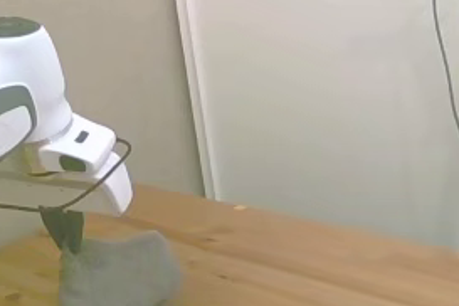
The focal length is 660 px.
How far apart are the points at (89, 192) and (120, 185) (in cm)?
4.0
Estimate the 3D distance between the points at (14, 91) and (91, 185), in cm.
17.1
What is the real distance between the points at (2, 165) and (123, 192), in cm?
15.5
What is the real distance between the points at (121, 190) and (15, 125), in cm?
16.8
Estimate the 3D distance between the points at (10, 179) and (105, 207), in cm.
12.6
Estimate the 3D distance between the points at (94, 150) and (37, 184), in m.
0.108
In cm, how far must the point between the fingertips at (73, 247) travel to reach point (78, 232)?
3.7
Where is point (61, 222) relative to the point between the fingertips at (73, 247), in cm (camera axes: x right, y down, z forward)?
-0.7, -4.1, -3.6
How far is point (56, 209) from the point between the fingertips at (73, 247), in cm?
8.0
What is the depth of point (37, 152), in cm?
75.4
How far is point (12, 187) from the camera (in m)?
0.835
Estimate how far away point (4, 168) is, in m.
0.823
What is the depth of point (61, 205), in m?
0.833
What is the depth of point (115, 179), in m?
0.786
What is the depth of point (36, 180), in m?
0.818
